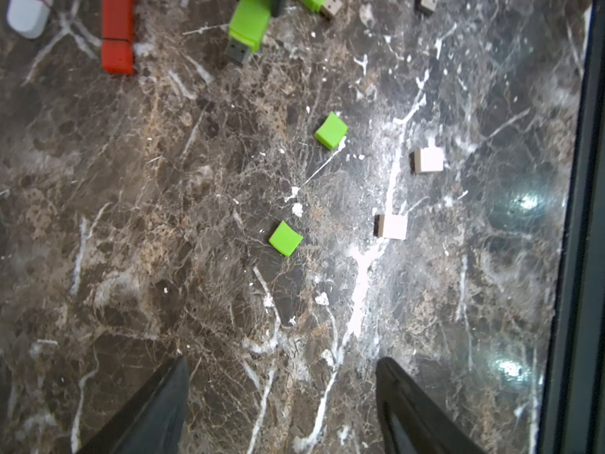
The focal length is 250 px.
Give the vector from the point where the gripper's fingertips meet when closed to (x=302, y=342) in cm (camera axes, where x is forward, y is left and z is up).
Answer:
(8.9, -0.8, -2.8)

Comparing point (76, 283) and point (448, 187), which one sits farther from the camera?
point (448, 187)

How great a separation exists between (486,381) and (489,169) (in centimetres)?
15.5

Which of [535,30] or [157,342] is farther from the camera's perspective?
[535,30]

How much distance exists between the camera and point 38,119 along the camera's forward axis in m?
0.151

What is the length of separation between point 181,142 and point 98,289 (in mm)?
108

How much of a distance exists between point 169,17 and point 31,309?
20.5cm

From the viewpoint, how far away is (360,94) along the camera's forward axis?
19.4 cm

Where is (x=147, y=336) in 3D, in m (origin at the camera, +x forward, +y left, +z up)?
(0.163, 0.106, -0.070)

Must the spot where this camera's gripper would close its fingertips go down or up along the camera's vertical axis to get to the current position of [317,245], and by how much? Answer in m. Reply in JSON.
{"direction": "up", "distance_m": 0.038}

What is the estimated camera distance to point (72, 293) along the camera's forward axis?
0.154 m

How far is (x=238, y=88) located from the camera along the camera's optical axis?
6.94 inches

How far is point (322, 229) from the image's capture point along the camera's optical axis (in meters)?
0.188

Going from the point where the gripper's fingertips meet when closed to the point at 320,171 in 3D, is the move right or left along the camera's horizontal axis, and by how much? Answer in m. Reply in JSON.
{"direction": "right", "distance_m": 0.021}

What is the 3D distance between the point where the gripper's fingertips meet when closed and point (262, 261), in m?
0.091

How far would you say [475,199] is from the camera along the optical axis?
21.2 cm

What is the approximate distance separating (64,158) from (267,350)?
0.184m

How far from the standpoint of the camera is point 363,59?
0.639 feet

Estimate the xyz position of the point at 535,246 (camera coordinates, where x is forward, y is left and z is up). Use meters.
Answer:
(0.223, -0.185, -0.014)

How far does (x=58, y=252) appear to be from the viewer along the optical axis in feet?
0.500

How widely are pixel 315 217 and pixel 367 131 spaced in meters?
0.072

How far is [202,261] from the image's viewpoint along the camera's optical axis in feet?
0.560

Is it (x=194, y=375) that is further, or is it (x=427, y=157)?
(x=427, y=157)

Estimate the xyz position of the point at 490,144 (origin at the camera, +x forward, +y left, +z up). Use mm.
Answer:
(215, -147, 61)

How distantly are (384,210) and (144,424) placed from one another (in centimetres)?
17.9
